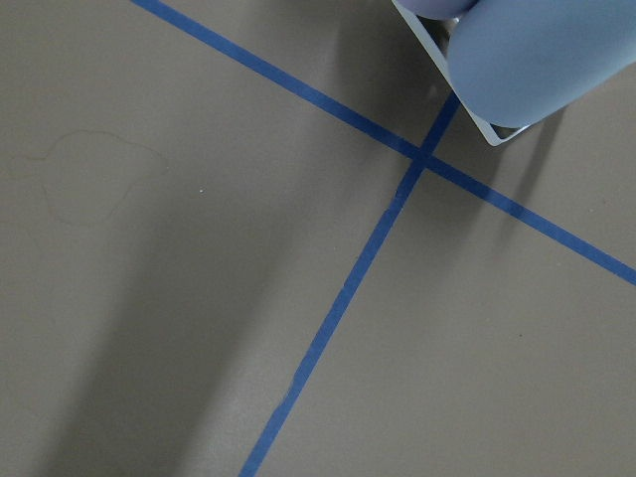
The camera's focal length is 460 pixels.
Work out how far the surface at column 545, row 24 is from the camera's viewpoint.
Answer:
Approximately 20.0cm
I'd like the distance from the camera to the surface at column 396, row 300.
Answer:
Approximately 32.7cm
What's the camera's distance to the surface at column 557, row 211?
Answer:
Approximately 33.3cm
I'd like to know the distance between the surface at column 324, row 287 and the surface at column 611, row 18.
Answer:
Approximately 22.0cm
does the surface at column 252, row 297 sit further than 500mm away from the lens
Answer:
No
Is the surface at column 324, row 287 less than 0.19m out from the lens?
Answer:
No
